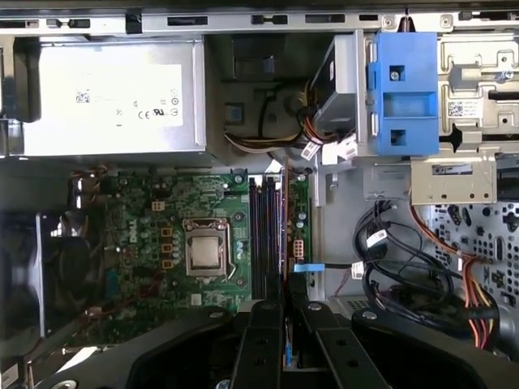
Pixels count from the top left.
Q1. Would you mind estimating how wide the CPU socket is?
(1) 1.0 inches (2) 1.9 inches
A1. (2)

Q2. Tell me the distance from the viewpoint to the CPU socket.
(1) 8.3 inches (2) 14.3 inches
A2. (2)

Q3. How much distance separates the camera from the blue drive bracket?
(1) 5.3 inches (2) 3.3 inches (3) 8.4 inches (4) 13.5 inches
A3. (3)

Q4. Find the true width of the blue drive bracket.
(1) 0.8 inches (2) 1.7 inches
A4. (2)

